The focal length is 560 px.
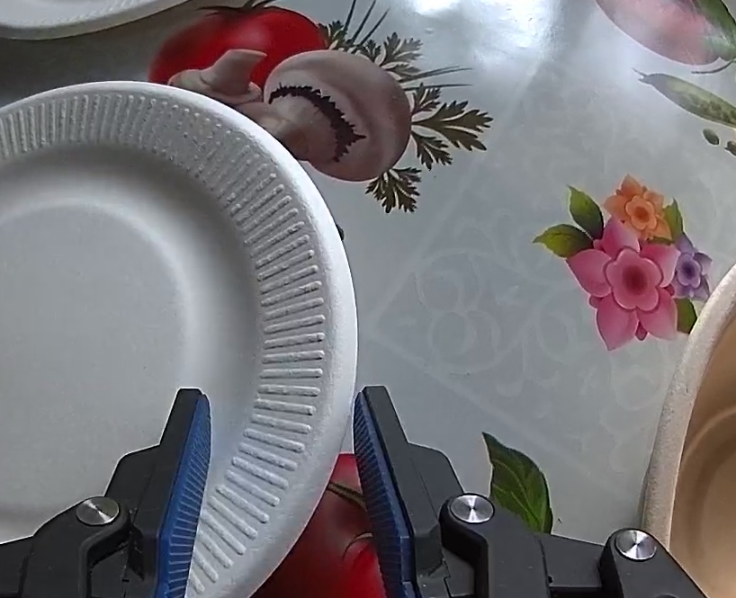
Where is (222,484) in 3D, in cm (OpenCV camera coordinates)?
(-3.1, 4.1, 11.4)

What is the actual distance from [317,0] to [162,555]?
19.5 centimetres

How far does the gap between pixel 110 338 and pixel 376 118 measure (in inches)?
4.13

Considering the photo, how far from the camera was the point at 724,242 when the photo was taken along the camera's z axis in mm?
160

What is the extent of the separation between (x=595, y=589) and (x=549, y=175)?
4.99 inches

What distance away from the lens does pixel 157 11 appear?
0.170m

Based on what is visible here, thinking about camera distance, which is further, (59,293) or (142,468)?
(59,293)

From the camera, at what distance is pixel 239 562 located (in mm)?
101

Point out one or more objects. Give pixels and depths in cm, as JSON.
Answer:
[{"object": "tablecloth", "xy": [457, 209], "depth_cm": 16.0}]

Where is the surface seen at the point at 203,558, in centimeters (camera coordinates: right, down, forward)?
(-3.2, 5.5, 10.3)

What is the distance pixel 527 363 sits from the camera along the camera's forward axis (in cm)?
14.4

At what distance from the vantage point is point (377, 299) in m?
0.149

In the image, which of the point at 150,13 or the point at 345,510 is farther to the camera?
the point at 150,13

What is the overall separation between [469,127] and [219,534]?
13.8 cm

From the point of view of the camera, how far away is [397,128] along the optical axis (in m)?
0.169

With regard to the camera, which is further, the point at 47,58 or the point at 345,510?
the point at 47,58

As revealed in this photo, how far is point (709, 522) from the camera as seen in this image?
127 millimetres

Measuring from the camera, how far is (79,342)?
13.2 centimetres
